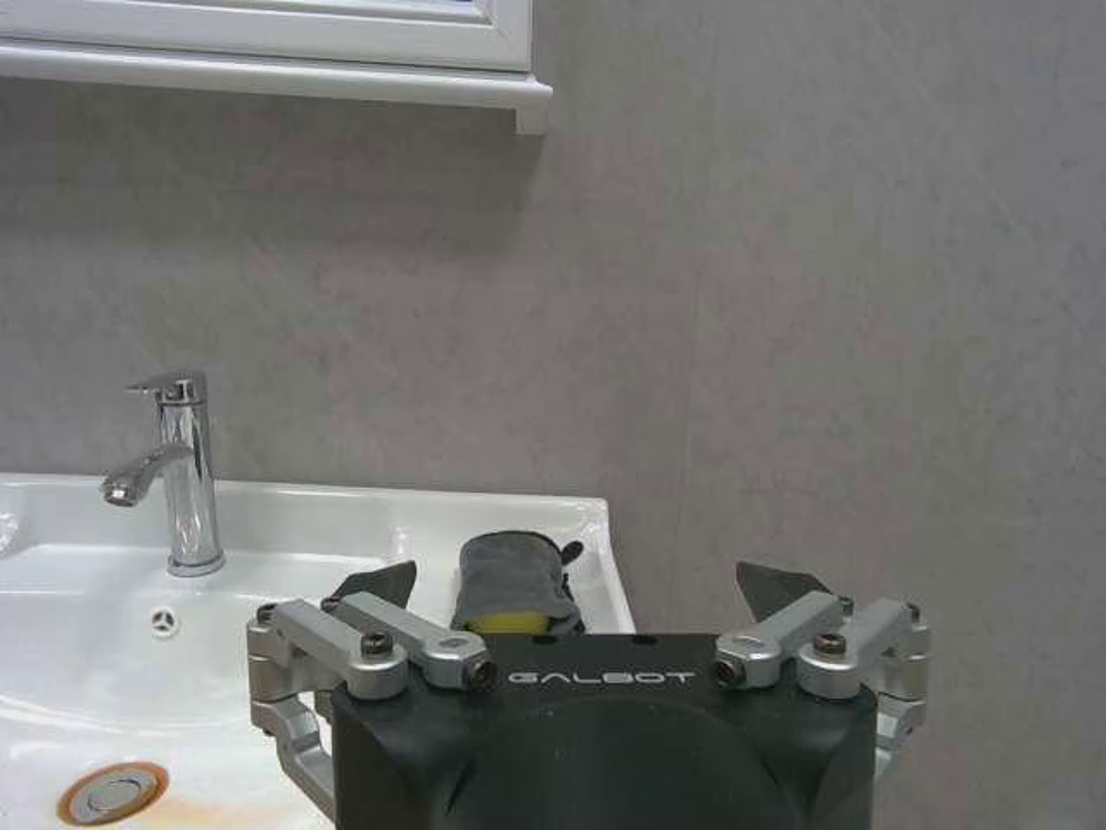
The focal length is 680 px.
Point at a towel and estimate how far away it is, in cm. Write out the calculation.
Pixel: (510, 585)
Edges: (458, 581), (568, 584)
Apparent size = √((568 − 458)² + (584 − 581)²) = 110 px
True size ≈ 9.4 cm
Distance = focal length × true size / apparent size = 680 × 9.4 / 110 = 58.1 cm
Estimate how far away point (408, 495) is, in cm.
70.2
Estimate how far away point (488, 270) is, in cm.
68.7
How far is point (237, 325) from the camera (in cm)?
68.8
